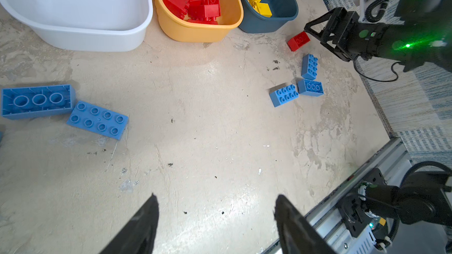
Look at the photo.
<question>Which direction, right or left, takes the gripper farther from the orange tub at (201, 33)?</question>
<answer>right</answer>
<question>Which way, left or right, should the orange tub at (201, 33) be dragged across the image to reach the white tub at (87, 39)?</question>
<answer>left</answer>
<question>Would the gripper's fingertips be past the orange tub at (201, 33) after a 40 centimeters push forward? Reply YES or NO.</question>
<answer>YES</answer>
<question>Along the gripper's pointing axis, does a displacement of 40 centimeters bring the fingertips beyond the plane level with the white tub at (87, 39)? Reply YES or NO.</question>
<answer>YES</answer>
